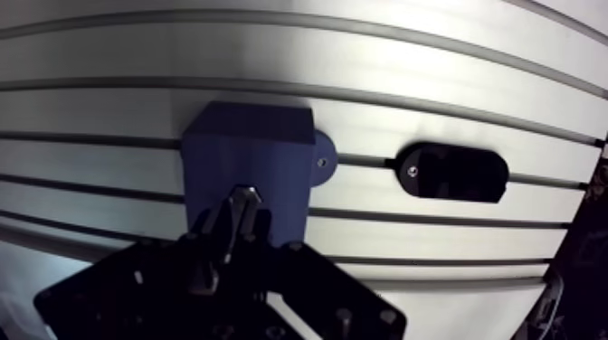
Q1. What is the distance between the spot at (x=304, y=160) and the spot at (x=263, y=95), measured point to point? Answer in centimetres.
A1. 7.7 cm

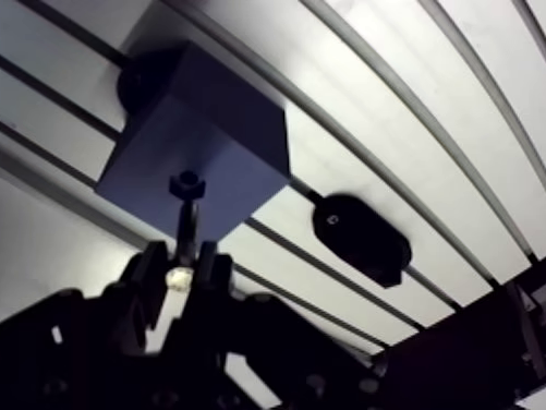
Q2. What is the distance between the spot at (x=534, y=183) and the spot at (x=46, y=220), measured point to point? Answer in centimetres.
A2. 40.1 cm

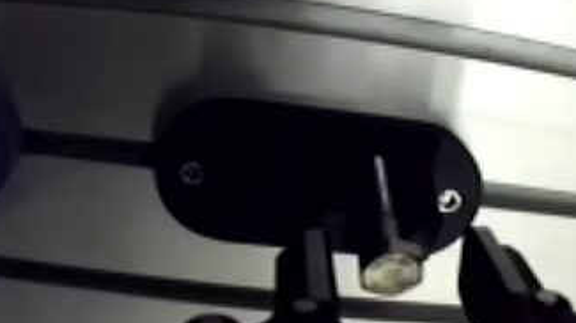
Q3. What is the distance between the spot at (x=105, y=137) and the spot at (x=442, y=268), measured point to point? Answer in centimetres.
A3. 12.4 cm

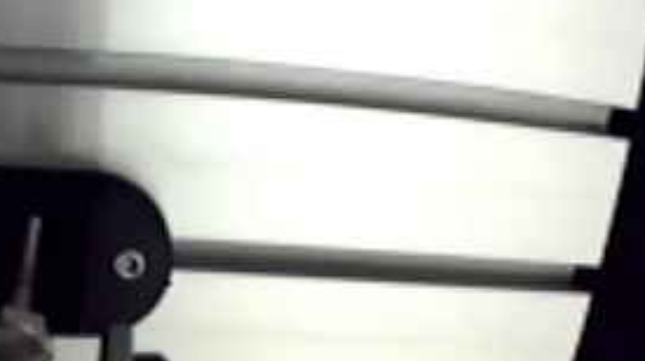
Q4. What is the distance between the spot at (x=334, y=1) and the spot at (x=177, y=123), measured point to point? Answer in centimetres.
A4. 5.2 cm

